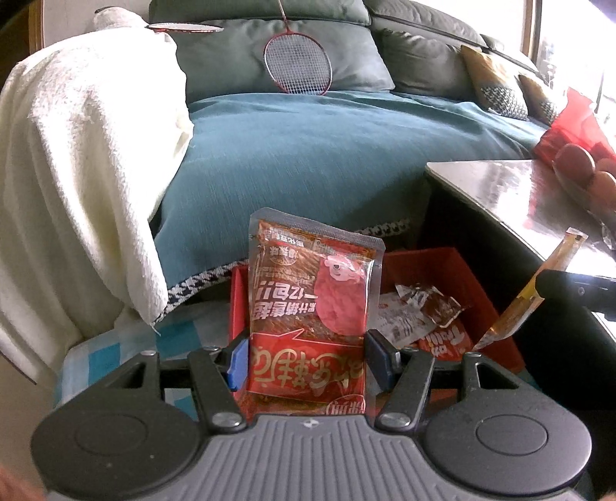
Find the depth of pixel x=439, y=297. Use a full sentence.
The range from the camera to pixel x=439, y=297 is 32.2 centimetres.
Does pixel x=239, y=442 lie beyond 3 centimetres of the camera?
Yes.
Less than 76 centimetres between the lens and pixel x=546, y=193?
Yes.
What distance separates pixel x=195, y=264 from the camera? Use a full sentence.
The z-distance from the camera to pixel x=195, y=264 is 29.4 centimetres.
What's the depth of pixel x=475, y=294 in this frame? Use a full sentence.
In camera coordinates, pixel x=475, y=294 has a depth of 30.1 centimetres.
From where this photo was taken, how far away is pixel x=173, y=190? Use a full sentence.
The z-distance from the camera to pixel x=173, y=190 is 31.0 centimetres.
